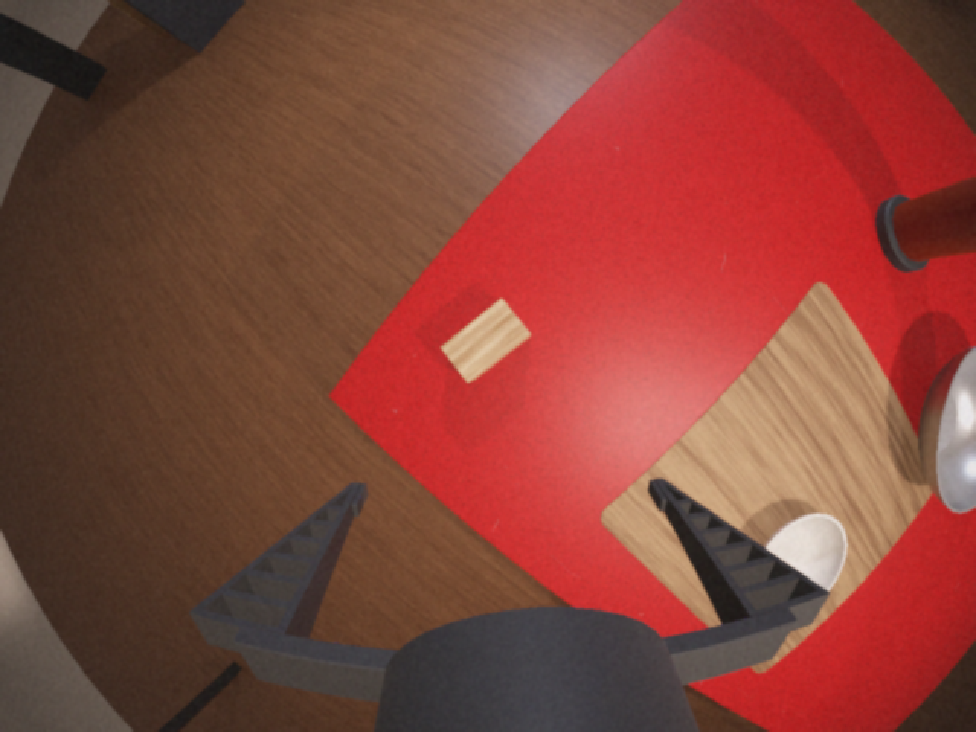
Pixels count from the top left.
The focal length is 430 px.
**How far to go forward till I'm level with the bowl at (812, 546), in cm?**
Roughly 14.1 cm ahead of the tips.

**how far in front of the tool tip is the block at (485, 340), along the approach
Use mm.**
Estimated 222 mm.

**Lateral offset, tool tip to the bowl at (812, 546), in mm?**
349 mm to the right.

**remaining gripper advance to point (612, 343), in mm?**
Point (612, 343): 237 mm.

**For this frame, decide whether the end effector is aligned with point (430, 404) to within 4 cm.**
no

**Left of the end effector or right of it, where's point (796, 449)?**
Right, judging by the image.

